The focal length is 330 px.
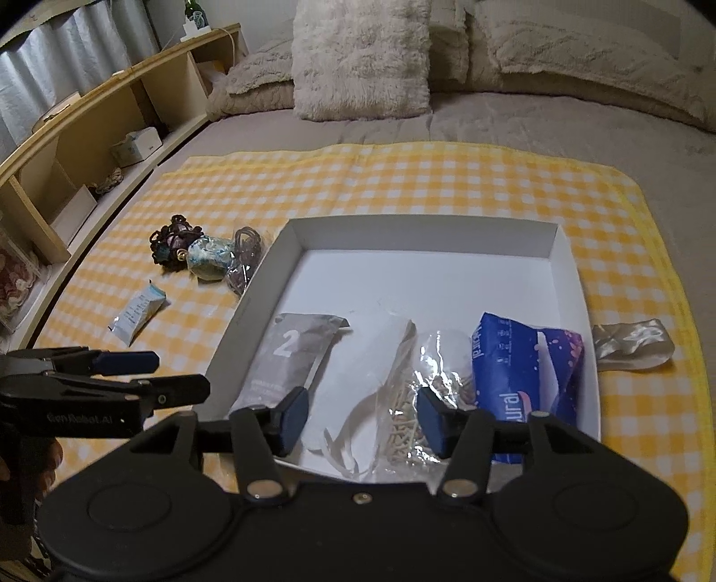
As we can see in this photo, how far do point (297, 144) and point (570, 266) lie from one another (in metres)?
0.603

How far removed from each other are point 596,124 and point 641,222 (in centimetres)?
36.8

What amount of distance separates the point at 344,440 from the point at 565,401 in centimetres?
17.1

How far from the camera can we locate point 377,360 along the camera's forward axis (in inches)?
11.37

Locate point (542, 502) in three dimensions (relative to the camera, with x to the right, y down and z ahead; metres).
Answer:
(0.032, 0.035, 0.047)

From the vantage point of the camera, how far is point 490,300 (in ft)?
1.047

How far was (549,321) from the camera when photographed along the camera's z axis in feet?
0.954

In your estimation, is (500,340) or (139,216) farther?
(139,216)

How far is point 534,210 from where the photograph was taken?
0.392 m

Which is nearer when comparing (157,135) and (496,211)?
(496,211)

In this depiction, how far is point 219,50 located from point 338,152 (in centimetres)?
94.1

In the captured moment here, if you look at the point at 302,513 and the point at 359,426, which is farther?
the point at 359,426

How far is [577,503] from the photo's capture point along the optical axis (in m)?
0.044

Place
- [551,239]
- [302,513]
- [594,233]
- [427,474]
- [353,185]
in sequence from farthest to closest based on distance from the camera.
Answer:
[353,185] > [594,233] > [551,239] > [427,474] > [302,513]

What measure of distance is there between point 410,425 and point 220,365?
180 mm

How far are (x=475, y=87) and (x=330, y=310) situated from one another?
74.0cm

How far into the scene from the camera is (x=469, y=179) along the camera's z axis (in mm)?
450

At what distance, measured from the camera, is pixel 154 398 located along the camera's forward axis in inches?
5.69

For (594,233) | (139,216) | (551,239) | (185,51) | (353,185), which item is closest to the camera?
(551,239)

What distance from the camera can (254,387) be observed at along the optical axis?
278mm

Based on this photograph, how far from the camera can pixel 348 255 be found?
0.395m

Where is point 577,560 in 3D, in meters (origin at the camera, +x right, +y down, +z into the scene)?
(0.032, 0.038, 0.032)

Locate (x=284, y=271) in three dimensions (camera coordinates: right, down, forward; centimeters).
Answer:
(-9.3, -4.8, 38.4)
